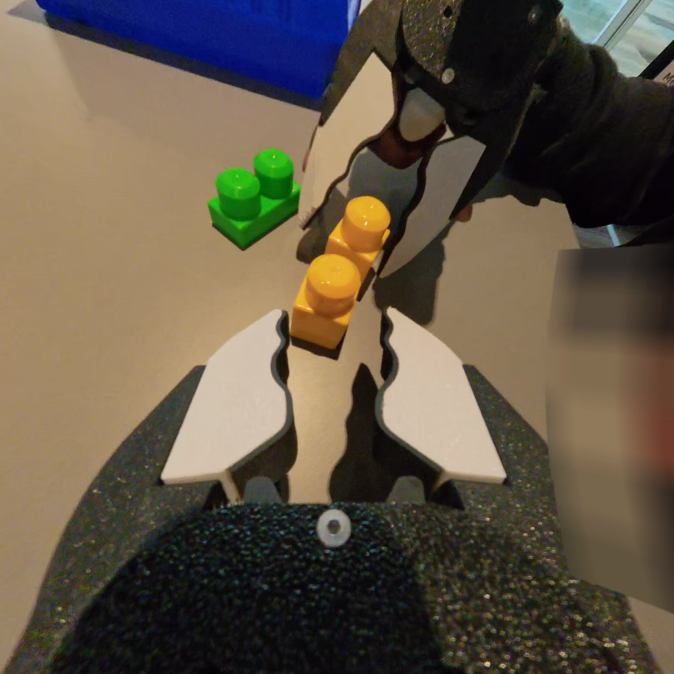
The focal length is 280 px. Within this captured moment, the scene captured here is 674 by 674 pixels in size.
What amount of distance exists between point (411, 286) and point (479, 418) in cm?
15.9

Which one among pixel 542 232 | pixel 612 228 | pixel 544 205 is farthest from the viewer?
pixel 612 228

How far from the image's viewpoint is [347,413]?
0.170 metres

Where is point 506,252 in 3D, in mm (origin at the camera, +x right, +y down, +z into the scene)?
(156, -78, 261)

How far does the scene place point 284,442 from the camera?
70 mm

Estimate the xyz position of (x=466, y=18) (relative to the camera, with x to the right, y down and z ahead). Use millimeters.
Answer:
(60, -149, 132)

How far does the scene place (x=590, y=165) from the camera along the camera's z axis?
296 mm

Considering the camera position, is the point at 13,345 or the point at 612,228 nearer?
the point at 13,345

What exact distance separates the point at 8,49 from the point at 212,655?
0.426m

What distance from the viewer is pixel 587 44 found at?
24.6 cm

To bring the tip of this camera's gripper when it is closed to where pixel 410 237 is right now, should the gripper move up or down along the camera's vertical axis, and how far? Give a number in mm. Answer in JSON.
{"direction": "up", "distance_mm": 53}

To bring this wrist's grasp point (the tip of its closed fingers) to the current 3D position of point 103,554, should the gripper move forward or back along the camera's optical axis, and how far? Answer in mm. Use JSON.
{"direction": "back", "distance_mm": 94}

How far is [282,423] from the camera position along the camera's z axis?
2.89 inches

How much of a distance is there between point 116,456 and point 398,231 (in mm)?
179

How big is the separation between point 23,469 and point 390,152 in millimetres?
268

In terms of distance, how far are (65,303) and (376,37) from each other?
0.217 metres

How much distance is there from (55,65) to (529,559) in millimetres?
423

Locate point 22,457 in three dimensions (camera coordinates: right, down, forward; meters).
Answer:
(-0.145, 0.055, 0.131)

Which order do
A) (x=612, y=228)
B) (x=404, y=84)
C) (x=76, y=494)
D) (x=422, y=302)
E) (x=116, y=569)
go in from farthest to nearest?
(x=612, y=228) > (x=422, y=302) > (x=404, y=84) > (x=76, y=494) > (x=116, y=569)

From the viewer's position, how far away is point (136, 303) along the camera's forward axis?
0.171m

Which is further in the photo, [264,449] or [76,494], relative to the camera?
[76,494]

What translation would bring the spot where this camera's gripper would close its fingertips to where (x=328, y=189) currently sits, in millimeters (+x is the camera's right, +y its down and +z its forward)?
(-5, -78, 23)

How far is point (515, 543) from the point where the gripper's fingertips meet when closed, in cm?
10.9

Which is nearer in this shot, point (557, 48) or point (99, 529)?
point (99, 529)

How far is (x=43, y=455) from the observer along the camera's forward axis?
0.132 metres

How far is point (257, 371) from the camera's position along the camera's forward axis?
9.1 cm

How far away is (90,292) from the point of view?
0.168m
